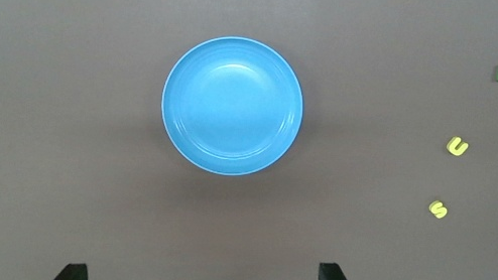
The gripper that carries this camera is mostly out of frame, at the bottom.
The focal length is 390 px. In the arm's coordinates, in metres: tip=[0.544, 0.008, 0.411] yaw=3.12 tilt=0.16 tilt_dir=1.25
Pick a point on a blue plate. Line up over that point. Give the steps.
Blue plate: pixel (231, 105)
Going straight down, the gripper lands at: (235, 99)
Offset right in the image: about -0.006 m
Offset up in the image: about -0.008 m
Image right, in the arm's axes = (cos(yaw), sin(yaw)) = (cos(3.12), sin(3.12)) = (-1.000, 0.022)
Image up, in the arm's axes = (-sin(yaw), cos(yaw)) = (-0.022, -1.000)
Move = offset right * image right + offset up * image up = -0.006 * (-1.000, 0.022) + (-0.008) * (-0.022, -1.000) = (0.006, 0.008) m
New position = tip + move = (0.544, 0.008) + (0.006, 0.008) = (0.550, 0.016) m
Distance to move = sqrt(0.006^2 + 0.008^2) = 0.010 m
Lined up already (within 0.02 m)? 0.010 < 0.02, so yes
